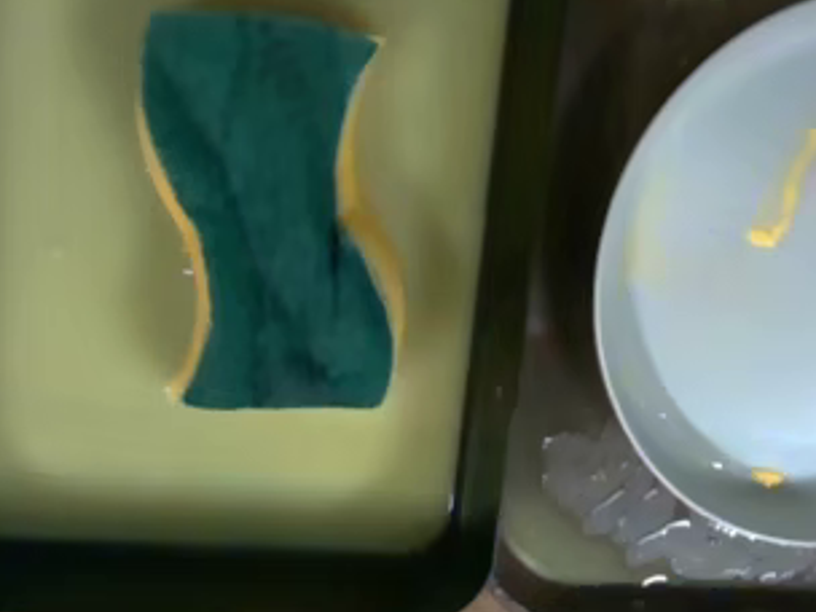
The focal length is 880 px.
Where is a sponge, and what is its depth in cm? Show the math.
Position in the image: (250, 76)
Edge pixels: (250, 13), (290, 406)
Size in the image = √((290 − 250)² + (406 − 13)²) = 395 px
Physical size ≈ 11.3 cm
Distance = focal length × physical size ÷ size in the image = 880 × 11.3 ÷ 395 = 25.2 cm
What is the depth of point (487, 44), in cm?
28.0
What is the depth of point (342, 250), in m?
0.259
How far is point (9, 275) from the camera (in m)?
0.276
